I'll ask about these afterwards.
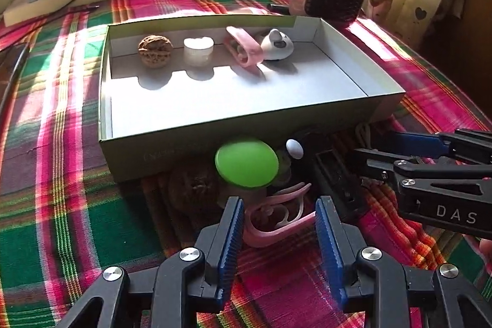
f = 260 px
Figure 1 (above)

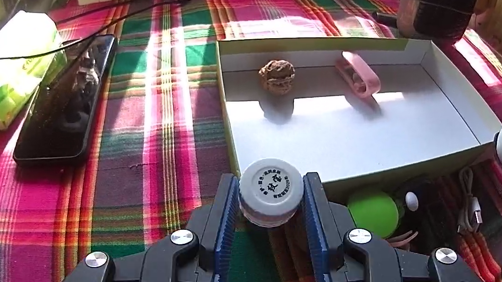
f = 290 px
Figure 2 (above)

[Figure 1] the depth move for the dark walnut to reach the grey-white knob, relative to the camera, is farther
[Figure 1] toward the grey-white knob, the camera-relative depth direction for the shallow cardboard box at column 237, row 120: farther
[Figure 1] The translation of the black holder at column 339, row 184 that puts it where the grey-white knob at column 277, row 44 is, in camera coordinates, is 3.7 centimetres left, 12.2 centimetres up and 10.1 centimetres forward.
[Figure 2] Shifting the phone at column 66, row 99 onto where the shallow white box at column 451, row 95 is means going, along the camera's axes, 37.9 centimetres right, 0.7 centimetres up and 5.4 centimetres forward.
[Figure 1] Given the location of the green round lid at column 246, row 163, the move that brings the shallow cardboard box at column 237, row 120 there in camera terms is 0.6 centimetres right, 2.2 centimetres down and 1.0 centimetres back.
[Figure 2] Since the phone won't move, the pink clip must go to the left in the image to meet it.
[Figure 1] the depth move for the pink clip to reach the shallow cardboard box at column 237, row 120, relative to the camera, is closer
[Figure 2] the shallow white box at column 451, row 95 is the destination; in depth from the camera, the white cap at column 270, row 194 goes farther
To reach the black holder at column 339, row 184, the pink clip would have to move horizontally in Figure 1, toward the right.
